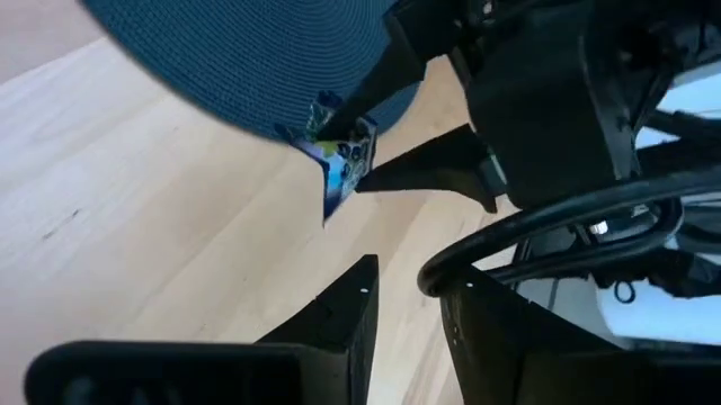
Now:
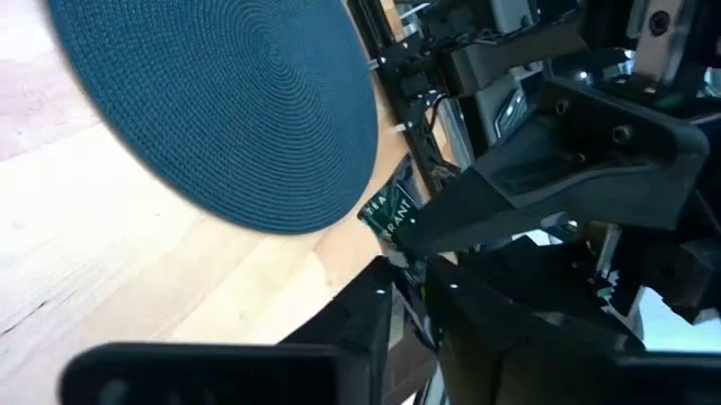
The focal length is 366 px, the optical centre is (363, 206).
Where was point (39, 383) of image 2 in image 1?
[86, 281]
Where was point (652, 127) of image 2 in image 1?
moved
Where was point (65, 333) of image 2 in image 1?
[101, 239]
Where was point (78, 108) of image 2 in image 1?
[77, 23]
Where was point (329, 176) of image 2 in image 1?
hidden
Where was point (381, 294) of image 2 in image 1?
on the gripper
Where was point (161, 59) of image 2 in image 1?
out of view
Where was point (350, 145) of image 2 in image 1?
hidden
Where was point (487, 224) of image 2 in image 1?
moved
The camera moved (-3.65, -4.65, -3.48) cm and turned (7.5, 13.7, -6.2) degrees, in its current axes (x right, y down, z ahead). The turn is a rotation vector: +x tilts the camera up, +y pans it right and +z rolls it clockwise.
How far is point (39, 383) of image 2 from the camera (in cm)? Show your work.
In image 1: (86, 281)
Lens distortion: small
With the camera's turn undone = (86, 281) rotated by (-7.5, -13.7, 6.2) degrees = (-114, 315)
Parallax in x = -114 - 39 = -153 px
Pixels from centre = -114 - 363 = -477 px
Depth = (focal length * move right - pixels from centre * move ahead) / parallax = (366 * (-3.65) - (-477) * (-3.48)) / (-153) = (-1335.9 - 1659.96) / (-153) = -2995.86 / (-153) = 19.6 cm
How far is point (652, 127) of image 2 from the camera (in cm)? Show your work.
In image 1: it moved, so can't triangulate
Depth: about 9.7 cm
